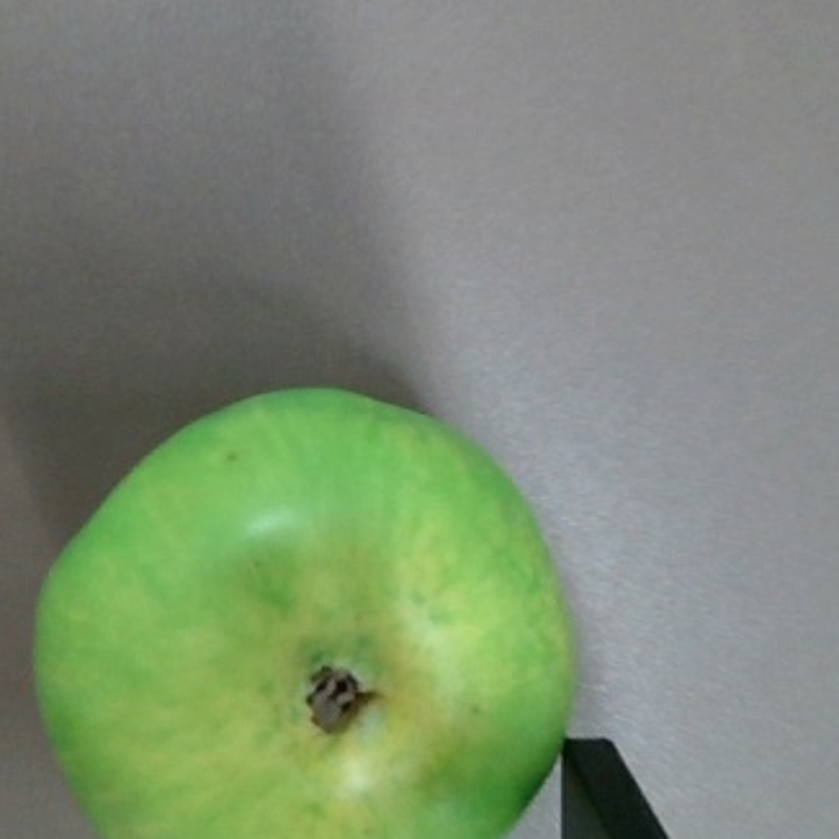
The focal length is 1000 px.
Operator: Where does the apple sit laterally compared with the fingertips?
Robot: 7 mm to the right
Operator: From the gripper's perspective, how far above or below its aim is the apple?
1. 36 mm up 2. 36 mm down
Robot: 1
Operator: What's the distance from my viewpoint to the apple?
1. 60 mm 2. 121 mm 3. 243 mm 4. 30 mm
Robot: 2
